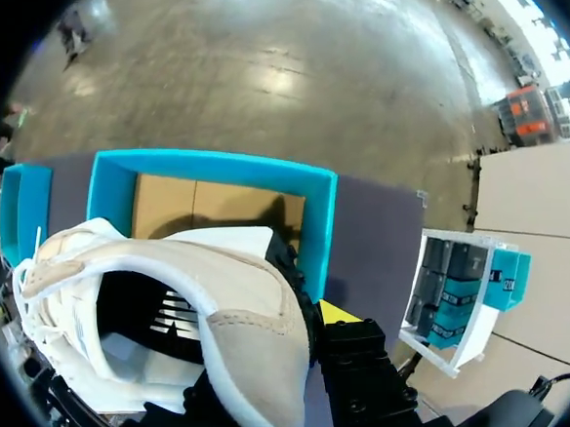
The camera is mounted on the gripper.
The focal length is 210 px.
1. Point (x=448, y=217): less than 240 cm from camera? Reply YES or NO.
YES
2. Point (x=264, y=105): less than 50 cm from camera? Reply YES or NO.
NO
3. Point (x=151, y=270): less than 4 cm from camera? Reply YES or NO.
NO
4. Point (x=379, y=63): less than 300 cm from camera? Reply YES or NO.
YES
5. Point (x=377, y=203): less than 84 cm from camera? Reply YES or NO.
YES
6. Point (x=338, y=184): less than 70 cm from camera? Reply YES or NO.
YES
